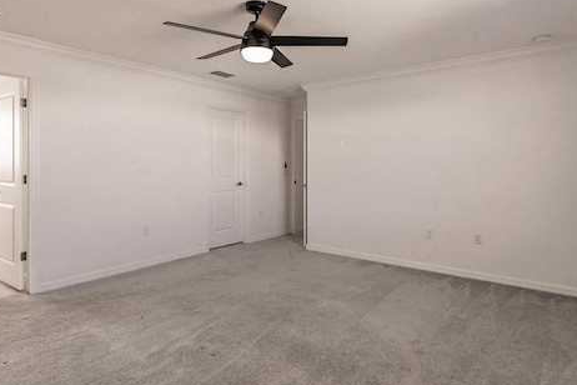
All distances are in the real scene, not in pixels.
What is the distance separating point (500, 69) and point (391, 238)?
236 cm

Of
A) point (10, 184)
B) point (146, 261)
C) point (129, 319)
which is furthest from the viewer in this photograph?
point (146, 261)

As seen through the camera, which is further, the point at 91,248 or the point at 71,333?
the point at 91,248

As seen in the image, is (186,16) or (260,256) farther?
(260,256)

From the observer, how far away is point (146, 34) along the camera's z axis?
3.42 meters

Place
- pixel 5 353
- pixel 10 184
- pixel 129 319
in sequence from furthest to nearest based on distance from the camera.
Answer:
pixel 10 184 > pixel 129 319 > pixel 5 353

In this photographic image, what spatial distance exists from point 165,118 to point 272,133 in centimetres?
208

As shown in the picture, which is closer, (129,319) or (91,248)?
(129,319)

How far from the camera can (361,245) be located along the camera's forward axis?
5.14m

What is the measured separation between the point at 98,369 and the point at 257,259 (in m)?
2.76

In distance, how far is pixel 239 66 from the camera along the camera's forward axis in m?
4.54

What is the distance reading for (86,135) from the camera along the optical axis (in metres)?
4.14

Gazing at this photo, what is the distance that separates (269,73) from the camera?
4.80m

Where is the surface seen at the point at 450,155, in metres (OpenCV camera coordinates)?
(1.91, -0.44, 4.29)

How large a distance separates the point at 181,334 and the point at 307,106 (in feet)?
12.2

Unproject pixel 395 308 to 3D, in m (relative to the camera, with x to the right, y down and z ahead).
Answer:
(0.96, 1.02, 3.35)

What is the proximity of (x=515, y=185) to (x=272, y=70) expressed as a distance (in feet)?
10.2

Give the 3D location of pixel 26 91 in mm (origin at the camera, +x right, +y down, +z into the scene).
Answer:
(-2599, -1010, 3720)

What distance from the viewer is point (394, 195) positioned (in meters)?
4.78

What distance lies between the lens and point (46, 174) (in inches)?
152

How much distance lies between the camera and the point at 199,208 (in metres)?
5.37

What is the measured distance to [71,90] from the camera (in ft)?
13.1

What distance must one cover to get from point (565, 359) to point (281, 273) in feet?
9.03
